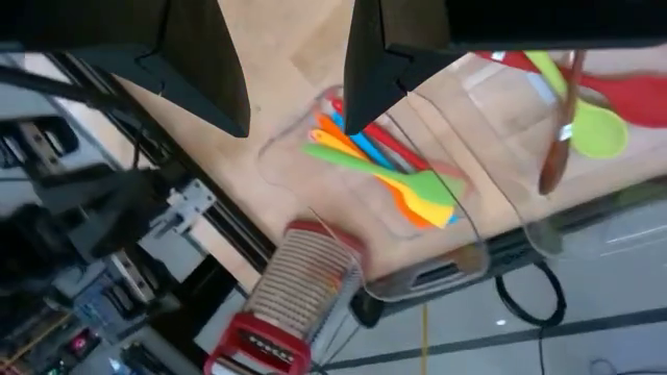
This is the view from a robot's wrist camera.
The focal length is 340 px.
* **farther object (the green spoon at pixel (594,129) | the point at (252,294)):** The point at (252,294)
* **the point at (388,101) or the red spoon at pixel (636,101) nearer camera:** The point at (388,101)
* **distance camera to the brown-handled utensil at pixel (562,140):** 32.3 cm
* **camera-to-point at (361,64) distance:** 7.7 cm
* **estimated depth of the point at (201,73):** 7.3 cm
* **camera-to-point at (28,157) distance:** 25.4 cm
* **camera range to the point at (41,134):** 26.5 cm
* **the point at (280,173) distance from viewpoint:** 53.5 cm
